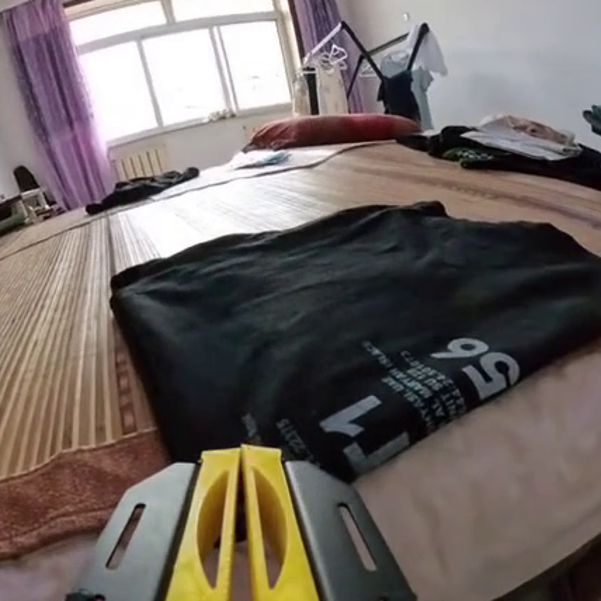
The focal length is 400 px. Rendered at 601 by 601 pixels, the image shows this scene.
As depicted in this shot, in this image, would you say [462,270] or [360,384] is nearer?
[360,384]

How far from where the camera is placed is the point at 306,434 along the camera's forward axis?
36.4 cm

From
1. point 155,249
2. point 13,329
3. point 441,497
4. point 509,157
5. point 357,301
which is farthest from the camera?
point 509,157

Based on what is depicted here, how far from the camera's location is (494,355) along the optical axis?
0.449m

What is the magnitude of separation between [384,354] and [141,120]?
322.33 inches

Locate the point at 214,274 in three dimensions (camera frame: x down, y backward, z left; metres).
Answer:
(-0.048, -0.686, 0.144)

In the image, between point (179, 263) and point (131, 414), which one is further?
point (179, 263)

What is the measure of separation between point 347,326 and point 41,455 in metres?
0.417

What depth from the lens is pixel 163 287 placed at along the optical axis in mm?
668

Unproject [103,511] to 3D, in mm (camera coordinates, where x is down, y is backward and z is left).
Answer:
(184, -296, 182)

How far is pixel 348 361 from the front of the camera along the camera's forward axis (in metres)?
0.452

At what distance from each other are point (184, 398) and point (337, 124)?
3.388 m

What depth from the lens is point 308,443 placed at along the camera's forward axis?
356 millimetres

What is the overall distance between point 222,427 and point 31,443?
271 mm

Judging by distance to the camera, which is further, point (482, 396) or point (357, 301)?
point (357, 301)

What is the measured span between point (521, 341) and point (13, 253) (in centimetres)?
245.2

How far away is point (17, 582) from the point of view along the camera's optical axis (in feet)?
0.782

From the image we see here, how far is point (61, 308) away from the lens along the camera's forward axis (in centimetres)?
89.2

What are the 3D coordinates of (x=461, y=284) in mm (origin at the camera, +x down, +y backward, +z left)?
(-38, -622, -250)

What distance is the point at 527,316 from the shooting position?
0.526 meters

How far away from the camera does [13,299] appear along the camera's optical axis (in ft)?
3.485

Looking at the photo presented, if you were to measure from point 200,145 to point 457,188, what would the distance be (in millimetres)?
7185

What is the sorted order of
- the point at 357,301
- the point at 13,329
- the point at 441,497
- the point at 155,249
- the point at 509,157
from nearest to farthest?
1. the point at 441,497
2. the point at 357,301
3. the point at 13,329
4. the point at 155,249
5. the point at 509,157
